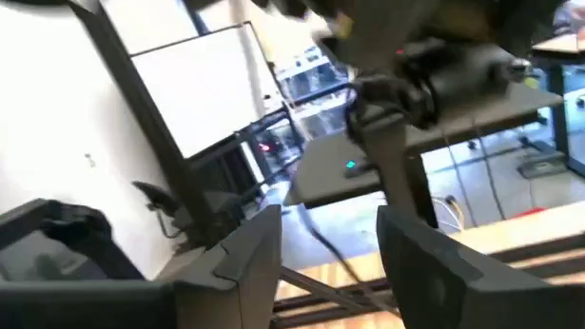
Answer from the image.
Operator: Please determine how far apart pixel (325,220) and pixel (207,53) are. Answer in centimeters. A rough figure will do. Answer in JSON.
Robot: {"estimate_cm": 178}
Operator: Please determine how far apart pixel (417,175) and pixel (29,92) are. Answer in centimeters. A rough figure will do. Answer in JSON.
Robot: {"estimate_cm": 279}
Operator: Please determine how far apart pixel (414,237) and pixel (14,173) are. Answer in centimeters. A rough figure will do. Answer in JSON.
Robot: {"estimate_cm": 289}
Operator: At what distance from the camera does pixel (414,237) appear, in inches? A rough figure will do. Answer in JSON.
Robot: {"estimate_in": 3}
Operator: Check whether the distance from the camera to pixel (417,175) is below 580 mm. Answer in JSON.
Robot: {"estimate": false}
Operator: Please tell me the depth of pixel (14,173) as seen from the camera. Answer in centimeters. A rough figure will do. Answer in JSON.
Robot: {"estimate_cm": 219}
